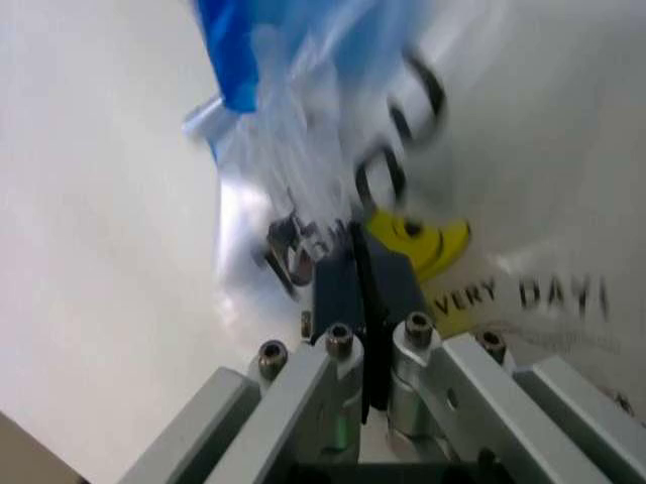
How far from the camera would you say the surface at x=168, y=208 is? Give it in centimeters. 38.1
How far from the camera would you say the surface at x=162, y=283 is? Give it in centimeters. 43.0
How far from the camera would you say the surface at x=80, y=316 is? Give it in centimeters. 49.2
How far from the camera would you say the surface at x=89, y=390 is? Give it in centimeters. 56.4
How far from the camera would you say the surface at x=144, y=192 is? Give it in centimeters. 38.0
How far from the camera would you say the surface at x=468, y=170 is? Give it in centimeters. 24.2
